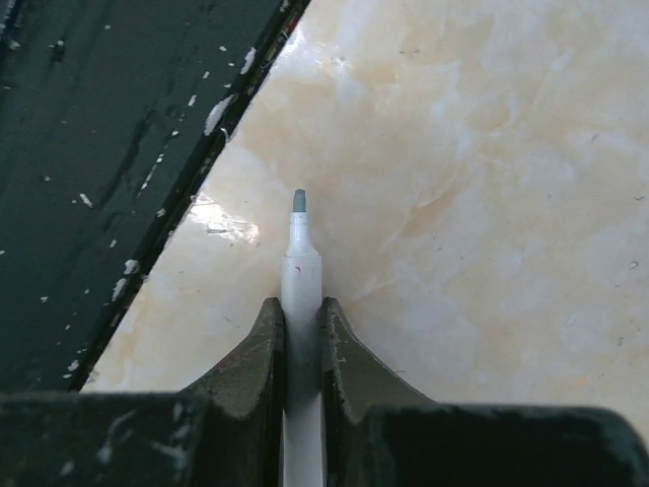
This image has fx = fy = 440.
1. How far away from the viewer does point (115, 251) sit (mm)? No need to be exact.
Close to 144 millimetres.
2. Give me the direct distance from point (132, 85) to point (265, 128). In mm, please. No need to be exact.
Straight line: 41 millimetres.
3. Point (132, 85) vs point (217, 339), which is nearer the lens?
point (132, 85)
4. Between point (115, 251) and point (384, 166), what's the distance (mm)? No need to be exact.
Close to 92 millimetres.
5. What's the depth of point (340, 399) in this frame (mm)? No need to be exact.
Point (340, 399) sits about 71 millimetres away.
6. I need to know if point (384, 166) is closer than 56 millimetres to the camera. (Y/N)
N
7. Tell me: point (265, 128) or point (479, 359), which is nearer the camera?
Point (265, 128) is closer.
